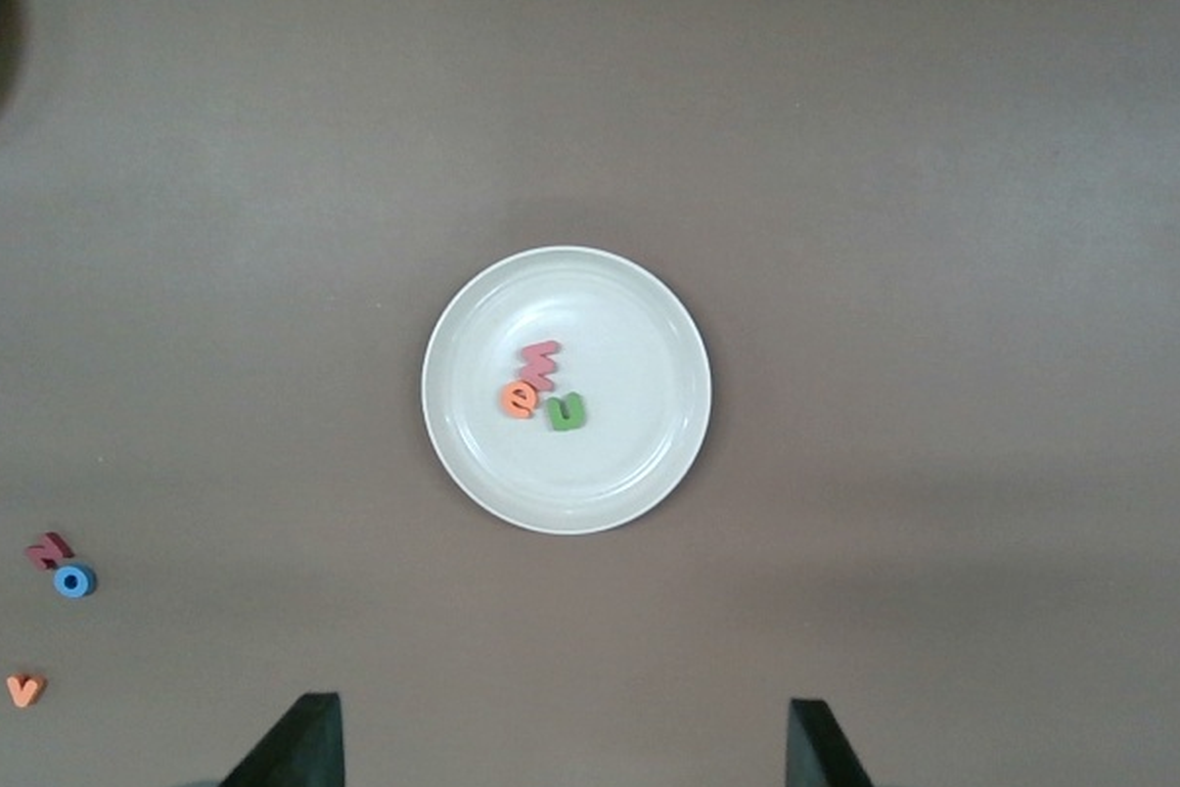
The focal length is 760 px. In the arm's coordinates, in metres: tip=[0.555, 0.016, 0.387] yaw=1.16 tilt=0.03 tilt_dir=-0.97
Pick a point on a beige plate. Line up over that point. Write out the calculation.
Beige plate: at (636, 457)
Going straight down, the gripper lands at: (610, 445)
Gap right in the picture ≈ 0.019 m
Gap up in the picture ≈ -0.008 m
Picture right, in the arm's axes = (cos(yaw), sin(yaw)) = (cos(1.16), sin(1.16)) = (0.399, 0.917)
Picture up, in the arm's axes = (-sin(yaw), cos(yaw)) = (-0.917, 0.399)
Move = gap right × picture right + gap up × picture up = 0.019 × (0.399, 0.917) + (-0.008) × (-0.917, 0.399) = (0.015, 0.014) m
Target = tip + move = (0.555, 0.016) + (0.015, 0.014) = (0.570, 0.030) m
Length of the move = √(0.015² + 0.014²) = 0.021 m
Already lined up (within 0.02 m)? 0.021 ≥ 0.02, so no
